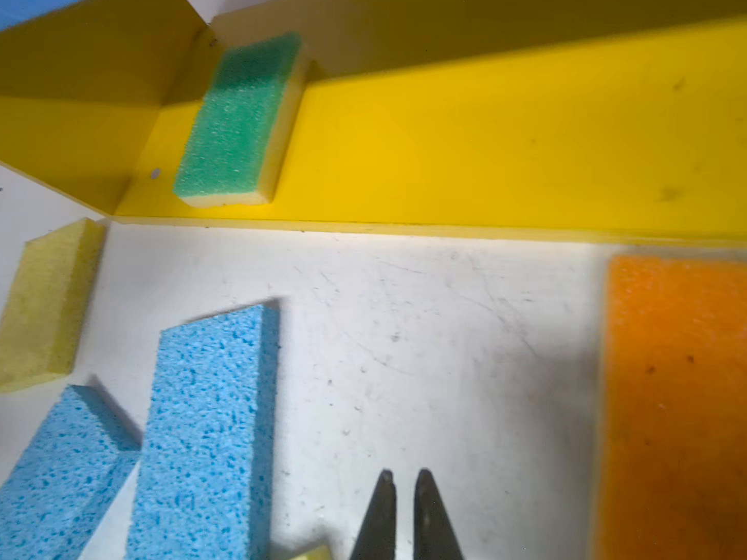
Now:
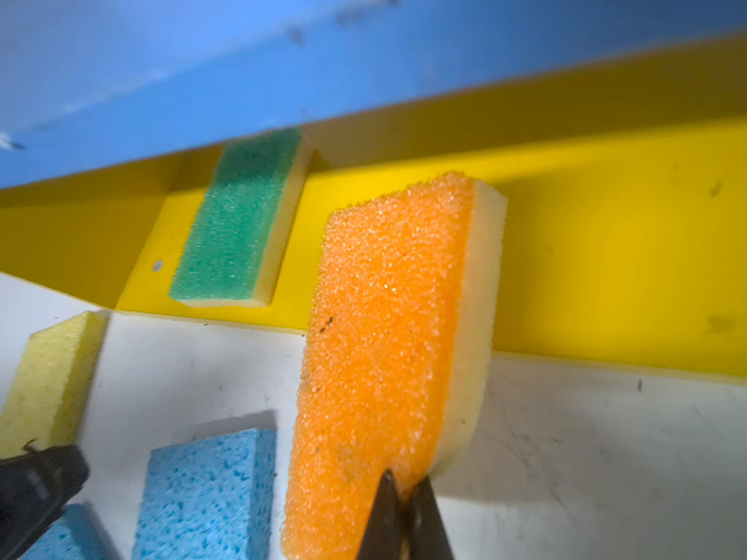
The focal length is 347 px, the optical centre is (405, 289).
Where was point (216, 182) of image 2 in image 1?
[215, 87]
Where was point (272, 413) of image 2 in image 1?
[275, 298]
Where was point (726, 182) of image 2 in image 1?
[688, 78]
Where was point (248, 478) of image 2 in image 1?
[255, 344]
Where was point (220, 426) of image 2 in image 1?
[225, 312]
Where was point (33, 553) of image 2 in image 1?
[50, 424]
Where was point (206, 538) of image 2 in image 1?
[218, 393]
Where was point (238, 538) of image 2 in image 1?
[248, 390]
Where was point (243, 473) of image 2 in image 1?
[251, 340]
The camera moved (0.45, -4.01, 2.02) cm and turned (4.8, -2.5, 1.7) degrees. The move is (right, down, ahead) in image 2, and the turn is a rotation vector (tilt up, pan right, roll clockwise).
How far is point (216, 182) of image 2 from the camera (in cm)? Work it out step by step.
Same point in image 1: (215, 87)
Lens distortion: small, but non-square pixels can throw off triangulation
Depth by eye: about 24.6 cm
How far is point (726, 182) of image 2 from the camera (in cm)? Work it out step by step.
Same point in image 1: (688, 78)
Lens distortion: small, but non-square pixels can throw off triangulation
Depth by eye: about 13.9 cm
